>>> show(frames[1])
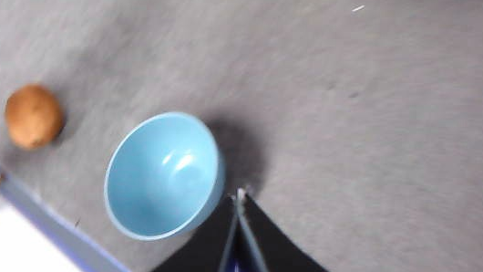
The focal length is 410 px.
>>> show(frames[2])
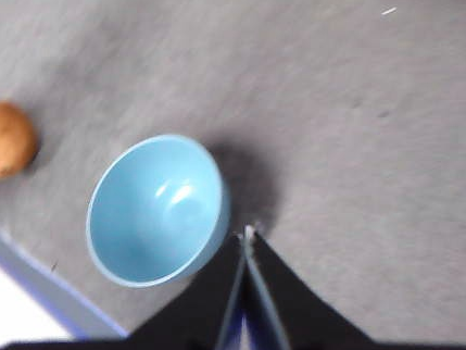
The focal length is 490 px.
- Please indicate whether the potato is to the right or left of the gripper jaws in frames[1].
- Left.
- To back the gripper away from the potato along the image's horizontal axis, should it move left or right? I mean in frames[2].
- Right.
